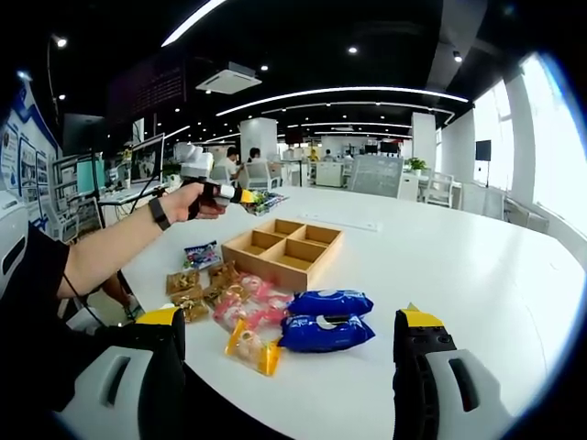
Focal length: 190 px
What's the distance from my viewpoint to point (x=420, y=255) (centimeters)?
It's roughly 40.4 centimeters from the lens.

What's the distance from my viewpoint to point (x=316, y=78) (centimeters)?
It's roughly 313.5 centimeters from the lens.

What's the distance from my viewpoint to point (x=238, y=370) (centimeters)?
It's roughly 17.1 centimeters from the lens.

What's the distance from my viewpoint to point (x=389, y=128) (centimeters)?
It's roughly 505.8 centimeters from the lens.

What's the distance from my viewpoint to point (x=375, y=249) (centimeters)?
It's roughly 44.8 centimeters from the lens.

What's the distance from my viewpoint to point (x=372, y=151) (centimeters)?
It's roughly 517.1 centimeters from the lens.

